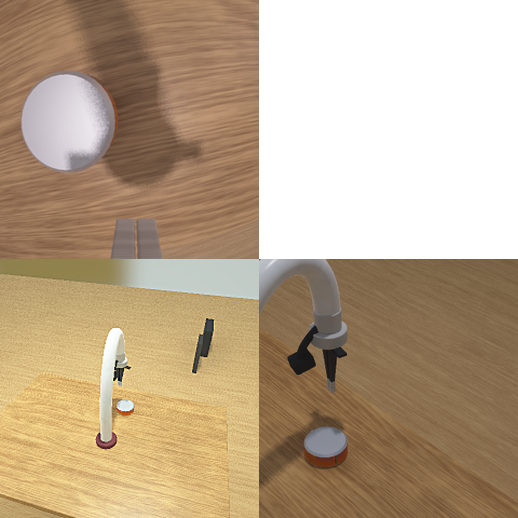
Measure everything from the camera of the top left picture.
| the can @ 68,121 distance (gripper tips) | 96 mm. |
